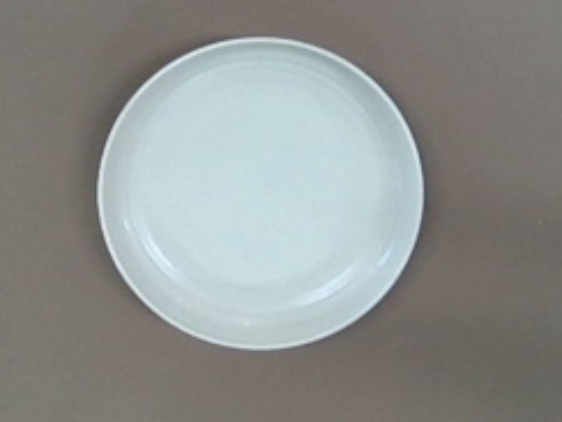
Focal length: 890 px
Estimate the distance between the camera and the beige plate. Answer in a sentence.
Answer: It's about 0.563 meters away.
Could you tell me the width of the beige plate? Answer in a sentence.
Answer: It's about 0.202 meters across.
